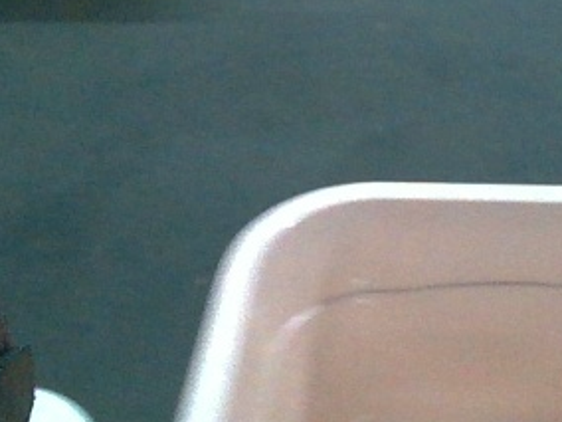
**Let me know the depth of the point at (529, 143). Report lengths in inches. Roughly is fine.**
approx. 25 inches

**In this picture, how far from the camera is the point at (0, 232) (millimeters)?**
approx. 572 millimeters

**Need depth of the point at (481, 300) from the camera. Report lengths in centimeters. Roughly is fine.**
approx. 33 centimeters

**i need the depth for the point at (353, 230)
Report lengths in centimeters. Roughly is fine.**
approx. 32 centimeters

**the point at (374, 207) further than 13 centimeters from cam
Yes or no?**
yes

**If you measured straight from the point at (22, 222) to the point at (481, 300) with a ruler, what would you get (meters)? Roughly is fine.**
approx. 0.37 meters

